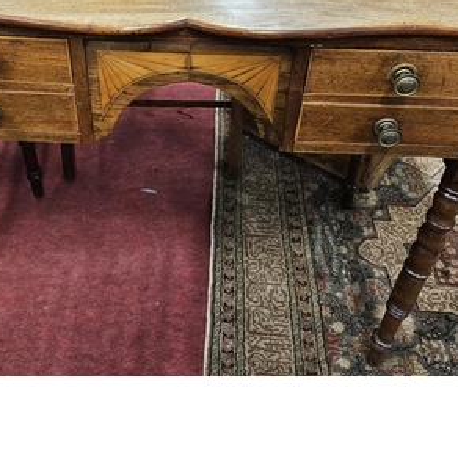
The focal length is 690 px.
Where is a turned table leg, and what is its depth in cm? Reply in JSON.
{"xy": [419, 261], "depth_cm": 113.5}
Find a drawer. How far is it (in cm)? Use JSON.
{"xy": [383, 61], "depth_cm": 95.2}
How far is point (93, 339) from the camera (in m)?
1.341
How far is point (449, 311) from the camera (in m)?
1.410
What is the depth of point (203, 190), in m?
1.679
